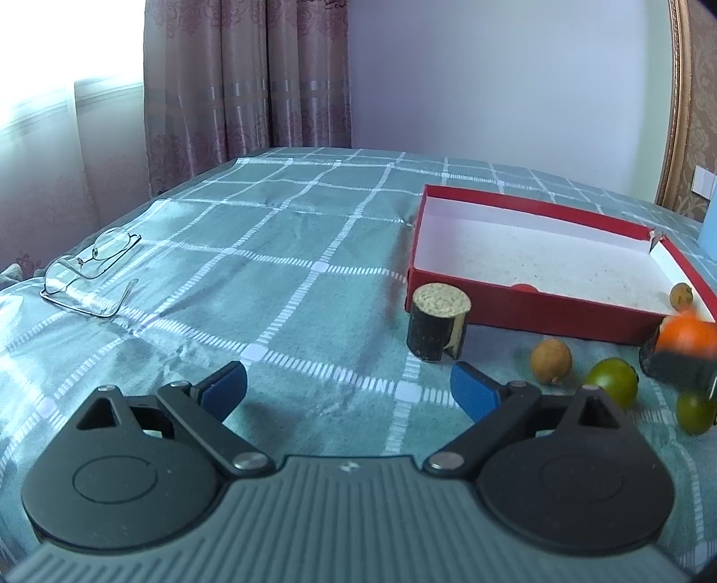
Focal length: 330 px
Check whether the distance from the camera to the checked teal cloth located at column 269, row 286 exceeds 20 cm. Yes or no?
yes
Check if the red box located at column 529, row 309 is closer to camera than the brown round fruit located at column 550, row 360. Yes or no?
no
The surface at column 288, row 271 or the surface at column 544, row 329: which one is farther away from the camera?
the surface at column 288, row 271
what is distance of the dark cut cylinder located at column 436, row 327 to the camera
17.3 cm
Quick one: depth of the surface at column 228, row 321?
21.2 cm
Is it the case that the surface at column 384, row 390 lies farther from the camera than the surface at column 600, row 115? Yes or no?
no
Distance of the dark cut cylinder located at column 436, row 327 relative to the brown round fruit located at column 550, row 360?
7.0 cm
